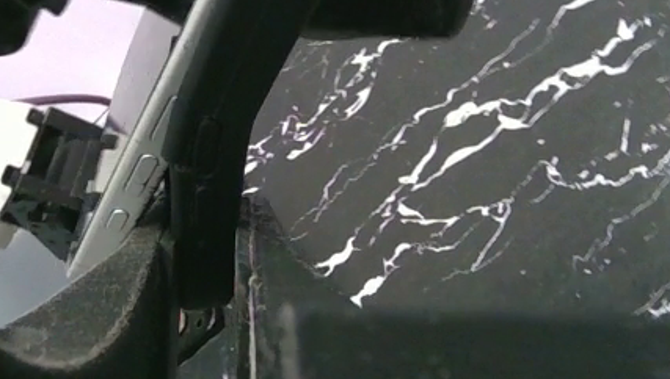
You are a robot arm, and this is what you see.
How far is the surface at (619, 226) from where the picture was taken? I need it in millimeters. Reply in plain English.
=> The z-distance from the camera to the surface at (619, 226) is 314 mm.
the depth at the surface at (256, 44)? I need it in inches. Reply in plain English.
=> Measured from the camera, the surface at (256, 44) is 4.0 in away.
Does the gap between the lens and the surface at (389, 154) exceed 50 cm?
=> nope
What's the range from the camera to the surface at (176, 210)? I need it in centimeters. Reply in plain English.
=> The distance from the camera to the surface at (176, 210) is 11.9 cm.
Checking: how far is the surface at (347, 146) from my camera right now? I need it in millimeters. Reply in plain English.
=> The distance from the camera to the surface at (347, 146) is 455 mm.
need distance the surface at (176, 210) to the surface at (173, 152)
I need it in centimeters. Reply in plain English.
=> As the crow flies, the surface at (176, 210) to the surface at (173, 152) is 1.2 cm.
